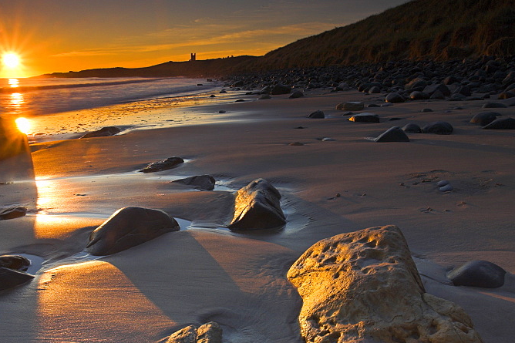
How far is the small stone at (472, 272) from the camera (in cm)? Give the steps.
Edge pixels: (448, 273), (504, 278)
Real size ≈ 24.8 cm
Size in the image = √((504 − 448)² + (278 − 273)²) = 56 px
Focal length ≈ 440 px
Depth = focal length × real size / size in the image = 440 × 24.8 / 56 = 194.9 cm
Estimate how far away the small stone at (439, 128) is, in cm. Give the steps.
Edge pixels: (422, 128), (453, 131)
Real size ≈ 38.2 cm
Size in the image = √((453 − 422)² + (131 − 128)²) = 31 px
Depth = focal length × real size / size in the image = 440 × 38.2 / 31 = 542.2 cm
